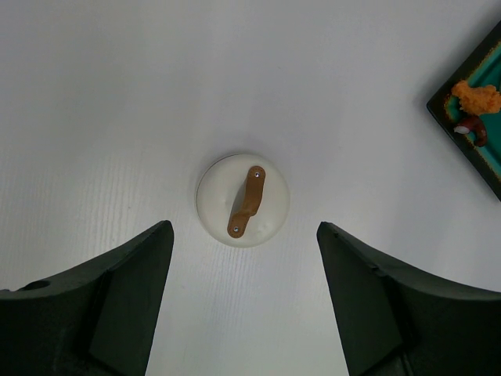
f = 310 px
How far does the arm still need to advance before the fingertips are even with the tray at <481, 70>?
The tray is 30.0 centimeters ahead.
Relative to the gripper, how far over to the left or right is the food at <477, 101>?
Just about 28.1 centimeters right.
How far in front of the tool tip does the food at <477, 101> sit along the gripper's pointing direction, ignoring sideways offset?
24.7 centimeters along the approach axis.
